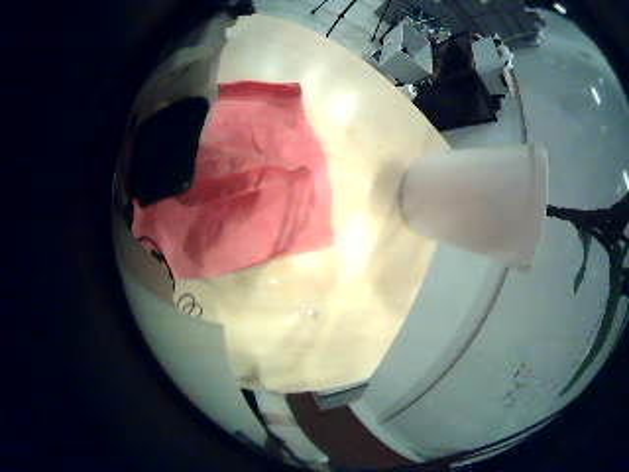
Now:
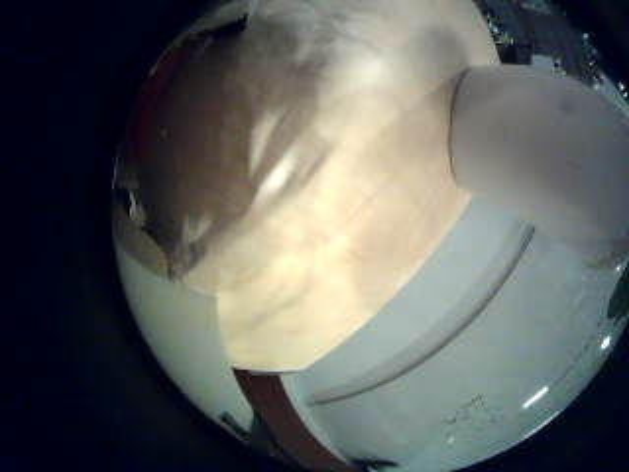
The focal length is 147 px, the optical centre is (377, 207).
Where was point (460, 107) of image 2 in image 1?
[404, 211]
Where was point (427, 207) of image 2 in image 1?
[408, 256]
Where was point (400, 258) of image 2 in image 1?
[404, 284]
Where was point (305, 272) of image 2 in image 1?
[361, 305]
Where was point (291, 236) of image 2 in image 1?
[353, 293]
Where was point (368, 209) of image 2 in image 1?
[378, 272]
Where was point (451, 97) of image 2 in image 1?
[399, 204]
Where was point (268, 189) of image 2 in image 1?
[342, 283]
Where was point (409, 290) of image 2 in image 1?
[436, 295]
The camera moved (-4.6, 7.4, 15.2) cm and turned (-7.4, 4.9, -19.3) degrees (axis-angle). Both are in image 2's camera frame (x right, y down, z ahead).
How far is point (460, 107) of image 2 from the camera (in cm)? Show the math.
Same point in image 1: (404, 211)
Lens distortion: too large to triangulate
Depth ≈ 10.3 cm
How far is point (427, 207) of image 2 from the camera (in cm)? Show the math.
Same point in image 1: (408, 256)
Lens distortion: small
With the camera's turn undone = (408, 256) rotated by (7.4, -4.9, 19.3) degrees = (380, 241)
Disparity in x = 380 - 427 = -47 px
Pixels from centre = 380 - 377 = 3 px
Depth = (focal length × move right - pixels from centre × move ahead) / disparity = (147 × (-4.6) - 3 × 15.2) / (-47) = (-676.2 - 45.6) / (-47) = -721.8 / (-47) = 15.4 cm
